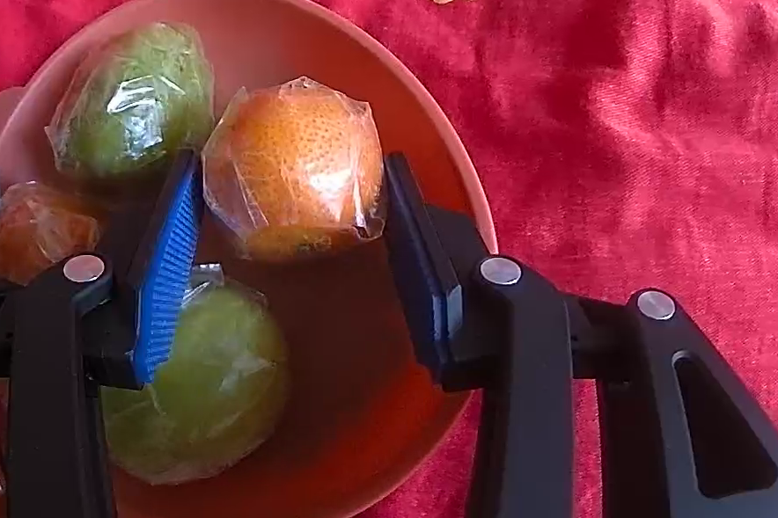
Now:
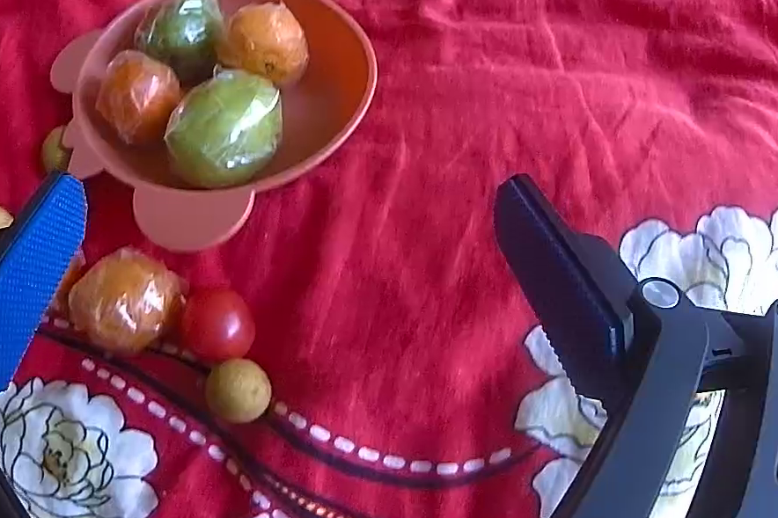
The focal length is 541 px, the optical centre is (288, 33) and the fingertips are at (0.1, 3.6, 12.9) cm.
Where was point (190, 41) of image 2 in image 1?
[134, 162]
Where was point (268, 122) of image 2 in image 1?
[255, 399]
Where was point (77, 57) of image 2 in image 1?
out of view
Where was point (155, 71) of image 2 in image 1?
[53, 246]
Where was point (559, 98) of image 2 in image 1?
out of view
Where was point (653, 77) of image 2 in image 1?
out of view
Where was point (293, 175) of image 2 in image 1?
out of view
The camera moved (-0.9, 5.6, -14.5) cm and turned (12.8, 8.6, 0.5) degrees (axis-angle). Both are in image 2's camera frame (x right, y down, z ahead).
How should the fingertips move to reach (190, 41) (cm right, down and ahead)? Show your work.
Same point in image 1: (134, 162)
Lens distortion: small
Corrected for the turn = (134, 162) rotated by (-12.8, -8.6, -0.5) degrees = (25, 314)
Parallax in y = 314 - 41 = 273 px
Pixels from centre = 314 - 33 = 281 px
Depth = (focal length · move down - pixels from centre · move ahead) / parallax = (541 · 5.6 - 281 · (-14.5)) / 273 = (3029.6 - (-4074.5)) / 273 = 7104.1 / 273 = 26.0 cm
Right of the camera = (x - centre x) · depth / focal length = (190 - 288) · 26.0 / 541 = -4.7 cm
Down from the camera = (y - centre y) · depth / focal length = (41 - 33) · 26.0 / 541 = 0.4 cm
Offset = (right, down, depth) - fingertips = (-4.7, 0.4, 26.0) - (0.1, 3.6, 12.9) = (-4.8, -3.2, 13.1) cm
Between the fingers? no
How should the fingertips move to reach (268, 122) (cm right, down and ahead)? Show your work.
Same point in image 1: (255, 399)
Lens distortion: too large to triangulate
Depth by eye ≈ 21.1 cm
Right of the camera = (x - centre x) · depth / focal length = (268 - 288) · 21.1 / 541 = -0.8 cm
Down from the camera = (y - centre y) · depth / focal length = (122 - 33) · 21.1 / 541 = 3.5 cm
Offset = (right, down, depth) - fingertips = (-0.8, 3.5, 21.1) - (0.1, 3.6, 12.9) = (-0.9, -0.1, 8.2) cm
Between the fingers? no
